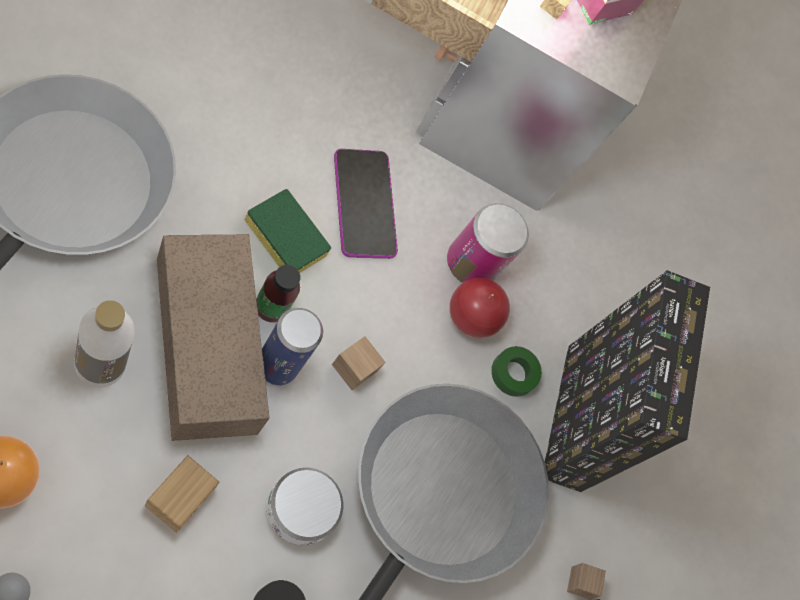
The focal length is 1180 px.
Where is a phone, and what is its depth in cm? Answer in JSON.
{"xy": [365, 204], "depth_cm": 153.8}
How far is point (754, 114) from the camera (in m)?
1.804
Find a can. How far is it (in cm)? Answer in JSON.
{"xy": [291, 345], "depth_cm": 130.2}
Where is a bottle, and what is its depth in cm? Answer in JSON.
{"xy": [103, 344], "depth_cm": 124.3}
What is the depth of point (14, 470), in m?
1.230
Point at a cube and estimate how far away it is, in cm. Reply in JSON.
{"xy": [586, 581], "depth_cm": 141.3}
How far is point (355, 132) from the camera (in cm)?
158.2
